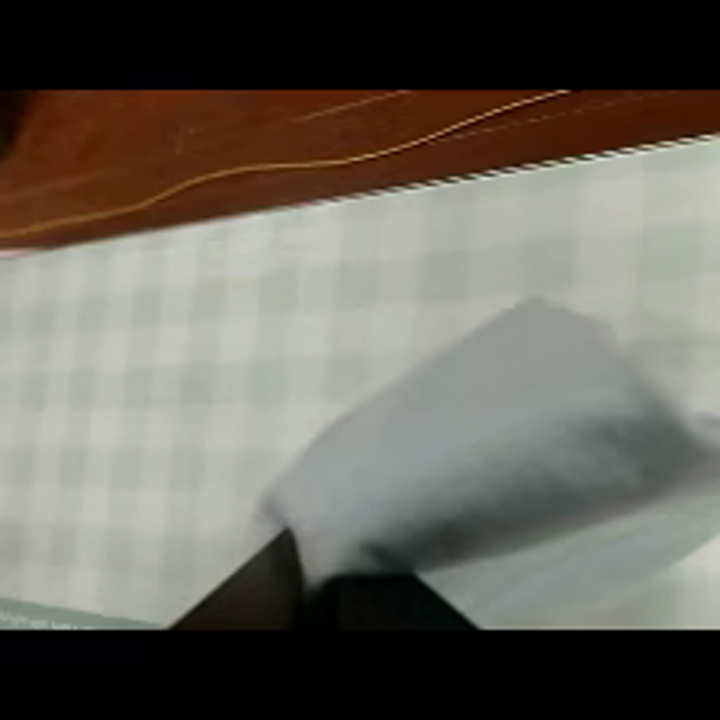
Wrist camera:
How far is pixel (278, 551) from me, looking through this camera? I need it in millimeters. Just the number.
171
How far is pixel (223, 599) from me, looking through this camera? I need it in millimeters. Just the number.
145
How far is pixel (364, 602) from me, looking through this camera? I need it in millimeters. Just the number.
148
